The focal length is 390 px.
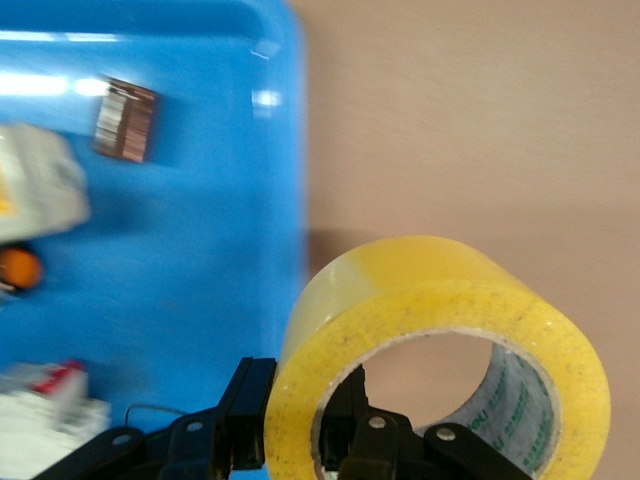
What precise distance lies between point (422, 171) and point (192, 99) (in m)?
0.15

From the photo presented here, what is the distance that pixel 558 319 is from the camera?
0.11 m

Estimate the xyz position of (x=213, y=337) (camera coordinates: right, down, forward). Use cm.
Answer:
(-7.7, 6.5, 27.2)

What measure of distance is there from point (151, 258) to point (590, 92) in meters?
0.30

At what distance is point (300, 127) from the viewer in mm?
240

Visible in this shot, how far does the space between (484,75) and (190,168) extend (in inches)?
7.56

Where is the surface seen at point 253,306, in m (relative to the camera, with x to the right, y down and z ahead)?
(-0.048, 0.043, 0.267)

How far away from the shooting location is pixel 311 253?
0.26 metres

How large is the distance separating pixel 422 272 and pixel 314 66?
0.559 feet

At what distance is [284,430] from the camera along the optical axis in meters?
0.12

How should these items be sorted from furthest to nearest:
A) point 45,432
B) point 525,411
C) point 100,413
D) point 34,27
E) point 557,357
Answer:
point 100,413, point 45,432, point 34,27, point 525,411, point 557,357

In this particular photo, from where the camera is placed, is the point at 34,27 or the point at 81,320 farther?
the point at 81,320

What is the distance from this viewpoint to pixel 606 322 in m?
0.28

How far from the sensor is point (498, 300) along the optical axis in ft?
0.34

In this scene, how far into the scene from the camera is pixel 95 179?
0.796 ft

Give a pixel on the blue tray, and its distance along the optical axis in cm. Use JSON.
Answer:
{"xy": [200, 249], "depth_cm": 25.6}

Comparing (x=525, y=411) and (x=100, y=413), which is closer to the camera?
(x=525, y=411)

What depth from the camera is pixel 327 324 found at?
108 millimetres

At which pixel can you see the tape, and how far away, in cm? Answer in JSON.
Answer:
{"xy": [441, 295], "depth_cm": 10.5}
